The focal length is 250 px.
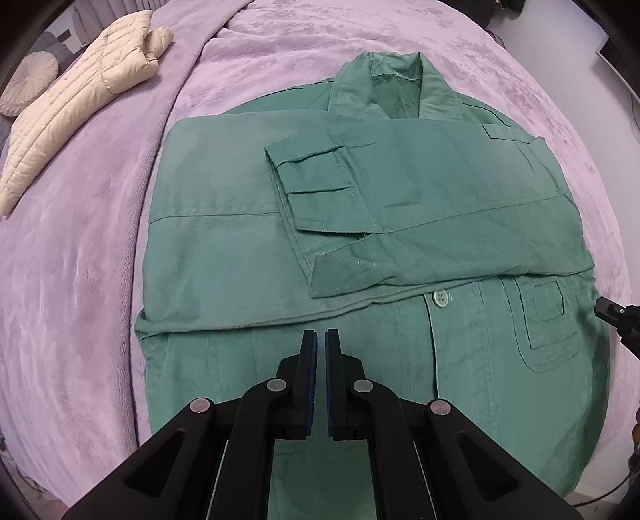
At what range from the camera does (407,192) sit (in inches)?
6.99

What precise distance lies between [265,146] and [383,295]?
0.151 m

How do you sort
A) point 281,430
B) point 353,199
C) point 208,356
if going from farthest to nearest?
point 353,199, point 208,356, point 281,430

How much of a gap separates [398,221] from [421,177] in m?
0.052

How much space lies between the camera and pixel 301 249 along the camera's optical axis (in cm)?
16.5

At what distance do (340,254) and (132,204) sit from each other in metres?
0.192

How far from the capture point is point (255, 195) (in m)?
0.173

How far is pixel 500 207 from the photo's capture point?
181mm

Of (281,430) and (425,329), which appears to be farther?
(425,329)

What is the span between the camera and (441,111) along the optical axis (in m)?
0.214

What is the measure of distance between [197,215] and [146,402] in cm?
15.5

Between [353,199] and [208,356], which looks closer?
[208,356]

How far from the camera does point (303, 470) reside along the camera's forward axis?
0.121 metres

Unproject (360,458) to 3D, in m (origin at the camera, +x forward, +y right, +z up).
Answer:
(0.126, 0.024, -0.123)

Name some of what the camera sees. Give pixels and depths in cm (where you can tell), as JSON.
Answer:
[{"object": "green shirt", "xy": [360, 224], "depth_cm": 16.8}, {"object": "collar", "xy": [395, 65]}]

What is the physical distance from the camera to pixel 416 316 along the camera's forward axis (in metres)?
0.158

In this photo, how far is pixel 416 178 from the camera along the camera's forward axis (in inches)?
7.16

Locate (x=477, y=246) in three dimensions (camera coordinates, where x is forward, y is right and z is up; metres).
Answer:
(0.168, 0.124, 0.020)
